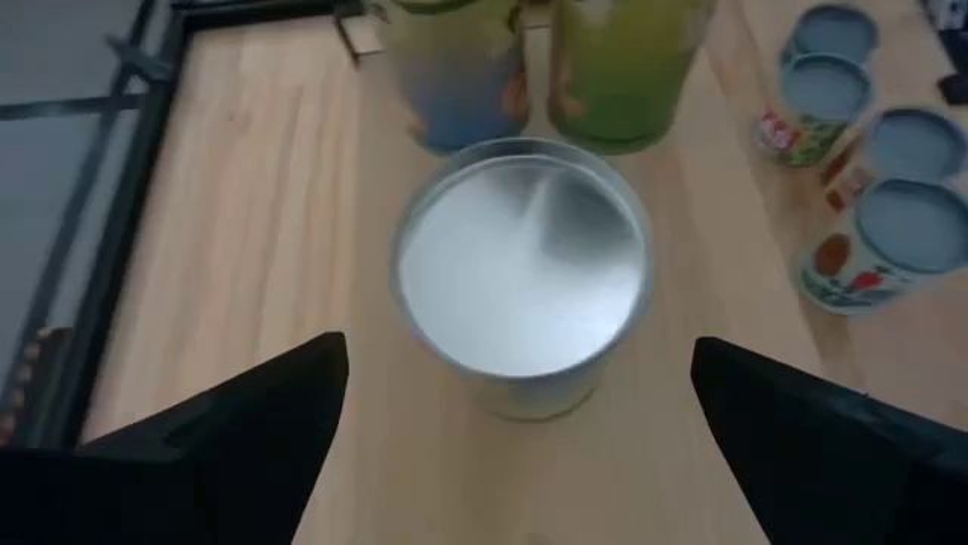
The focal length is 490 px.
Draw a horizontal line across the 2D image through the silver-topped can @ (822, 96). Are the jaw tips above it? No
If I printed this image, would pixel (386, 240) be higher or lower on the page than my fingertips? Higher
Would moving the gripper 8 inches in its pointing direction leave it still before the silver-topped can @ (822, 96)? Yes
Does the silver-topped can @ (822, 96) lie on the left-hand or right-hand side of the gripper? Right
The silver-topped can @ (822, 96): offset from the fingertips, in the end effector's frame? Right by 9.3 inches, up by 2.3 inches, forward by 11.2 inches
